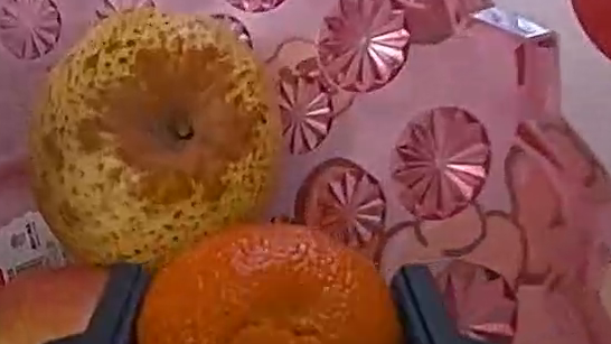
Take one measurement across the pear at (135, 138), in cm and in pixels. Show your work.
Real size ≈ 6.2 cm
Edge pixels: (29, 138), (281, 138)
Apparent size = 281 − 29 = 252 px
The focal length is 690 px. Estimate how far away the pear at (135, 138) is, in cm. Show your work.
Distance from the camera = focal length × real size / apparent size = 690 × 6.2 / 252 = 17.0 cm
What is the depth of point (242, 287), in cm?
9.6
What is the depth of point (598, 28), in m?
0.253
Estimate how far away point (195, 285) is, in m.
0.098
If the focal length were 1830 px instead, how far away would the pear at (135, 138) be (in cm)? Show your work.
Distance from the camera = focal length × real size / apparent size = 1830 × 6.2 / 252 = 45.0 cm
